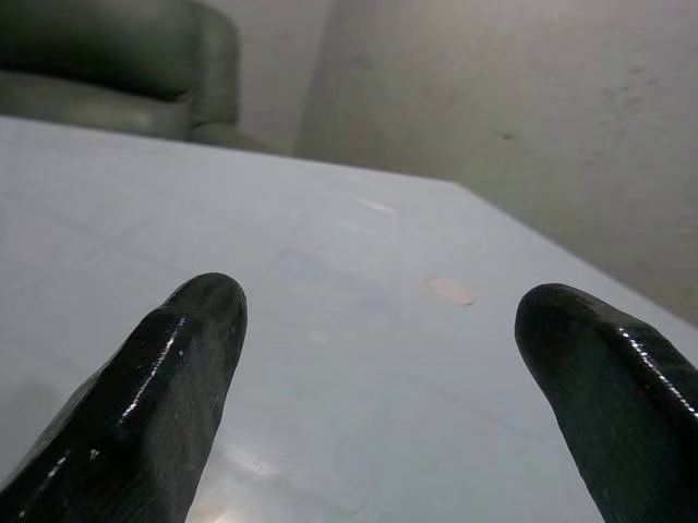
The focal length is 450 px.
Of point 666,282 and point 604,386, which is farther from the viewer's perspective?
point 666,282

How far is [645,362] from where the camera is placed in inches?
2.68

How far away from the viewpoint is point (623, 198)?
90.3cm

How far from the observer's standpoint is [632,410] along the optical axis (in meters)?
0.067

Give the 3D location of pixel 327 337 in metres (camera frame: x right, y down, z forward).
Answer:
(-0.019, 0.052, 0.301)

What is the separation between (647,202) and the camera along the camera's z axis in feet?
2.870

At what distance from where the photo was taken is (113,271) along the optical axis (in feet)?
0.972

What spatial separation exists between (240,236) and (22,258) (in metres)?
0.163

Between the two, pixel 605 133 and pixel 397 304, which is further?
pixel 605 133

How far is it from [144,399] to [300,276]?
1.018 feet

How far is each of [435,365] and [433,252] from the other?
224mm

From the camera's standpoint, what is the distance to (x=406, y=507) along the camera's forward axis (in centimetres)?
20.0

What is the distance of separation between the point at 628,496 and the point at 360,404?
0.194 metres

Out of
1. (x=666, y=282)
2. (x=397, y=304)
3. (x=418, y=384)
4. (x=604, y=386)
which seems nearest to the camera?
(x=604, y=386)

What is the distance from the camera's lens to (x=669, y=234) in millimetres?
848

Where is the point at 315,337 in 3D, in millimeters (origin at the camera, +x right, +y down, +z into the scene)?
(-27, 52, 297)

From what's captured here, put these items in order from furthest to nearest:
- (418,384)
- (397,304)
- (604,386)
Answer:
(397,304) → (418,384) → (604,386)

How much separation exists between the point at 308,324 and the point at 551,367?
0.232m

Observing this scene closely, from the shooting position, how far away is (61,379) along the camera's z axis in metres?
0.207

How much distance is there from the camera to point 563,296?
0.090 m

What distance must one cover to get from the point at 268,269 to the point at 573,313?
30.1cm

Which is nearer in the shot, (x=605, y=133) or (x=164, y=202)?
(x=164, y=202)

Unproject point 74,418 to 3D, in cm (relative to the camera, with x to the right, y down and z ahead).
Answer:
(-3.6, 2.0, 5.6)
